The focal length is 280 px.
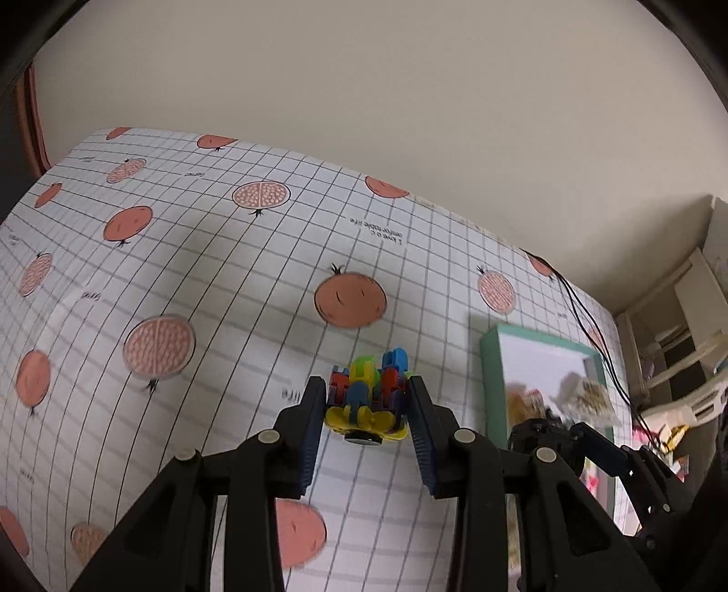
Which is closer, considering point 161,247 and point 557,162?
point 161,247

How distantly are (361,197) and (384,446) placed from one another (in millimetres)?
294

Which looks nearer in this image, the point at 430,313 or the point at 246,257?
the point at 246,257

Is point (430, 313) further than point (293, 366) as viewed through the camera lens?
Yes

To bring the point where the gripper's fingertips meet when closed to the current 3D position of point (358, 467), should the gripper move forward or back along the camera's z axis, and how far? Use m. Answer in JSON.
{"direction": "forward", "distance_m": 0.060}

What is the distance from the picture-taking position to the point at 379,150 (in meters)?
0.358

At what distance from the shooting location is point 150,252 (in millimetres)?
225

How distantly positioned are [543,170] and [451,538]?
18.90 inches

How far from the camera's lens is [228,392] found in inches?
7.52

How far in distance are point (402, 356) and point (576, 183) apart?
440 millimetres

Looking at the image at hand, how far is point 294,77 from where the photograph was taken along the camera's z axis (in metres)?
0.292

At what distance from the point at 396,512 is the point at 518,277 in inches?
13.49

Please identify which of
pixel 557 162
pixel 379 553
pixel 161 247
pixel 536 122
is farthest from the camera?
pixel 557 162

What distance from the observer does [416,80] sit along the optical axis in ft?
0.900

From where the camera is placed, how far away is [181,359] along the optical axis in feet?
0.625

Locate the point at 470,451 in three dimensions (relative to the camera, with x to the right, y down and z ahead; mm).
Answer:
(31, 39, 69)

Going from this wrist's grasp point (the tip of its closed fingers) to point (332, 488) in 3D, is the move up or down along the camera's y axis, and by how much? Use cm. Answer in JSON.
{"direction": "down", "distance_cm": 9.4}

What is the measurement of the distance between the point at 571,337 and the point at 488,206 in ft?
0.801

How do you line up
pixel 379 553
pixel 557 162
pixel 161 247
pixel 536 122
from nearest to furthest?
pixel 379 553 → pixel 161 247 → pixel 536 122 → pixel 557 162

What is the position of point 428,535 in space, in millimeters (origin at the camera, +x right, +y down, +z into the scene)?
(54, 181, 172)

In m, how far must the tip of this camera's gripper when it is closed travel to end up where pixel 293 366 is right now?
0.103

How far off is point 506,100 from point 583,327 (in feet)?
1.215

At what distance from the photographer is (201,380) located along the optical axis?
18.8 cm

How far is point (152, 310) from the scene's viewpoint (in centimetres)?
20.0

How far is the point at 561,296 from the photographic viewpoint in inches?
15.07

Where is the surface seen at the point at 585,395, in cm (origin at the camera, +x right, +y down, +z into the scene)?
(27.4, 10.0, 25.3)

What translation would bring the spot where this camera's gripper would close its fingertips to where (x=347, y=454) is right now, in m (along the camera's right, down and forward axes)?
(-0.012, 0.072, 0.064)
